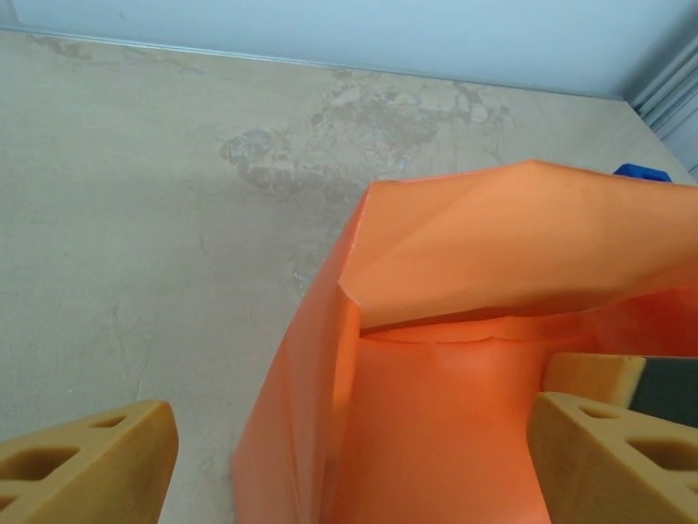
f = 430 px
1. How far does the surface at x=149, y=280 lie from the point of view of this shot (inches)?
In this image, the depth of the surface at x=149, y=280 is roughly 11.4 in.
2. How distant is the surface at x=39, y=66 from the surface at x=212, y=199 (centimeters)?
Measured in 3D, the distance from the surface at x=212, y=199 to the surface at x=39, y=66 is 20.2 cm.
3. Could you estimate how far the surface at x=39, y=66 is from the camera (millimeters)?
The surface at x=39, y=66 appears at a camera distance of 369 mm.
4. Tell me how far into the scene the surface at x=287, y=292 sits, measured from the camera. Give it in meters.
The surface at x=287, y=292 appears at a camera distance of 0.316 m.
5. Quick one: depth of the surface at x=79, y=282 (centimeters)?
Looking through the camera, the surface at x=79, y=282 is about 27.5 cm away.
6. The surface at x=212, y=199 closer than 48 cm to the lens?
Yes.
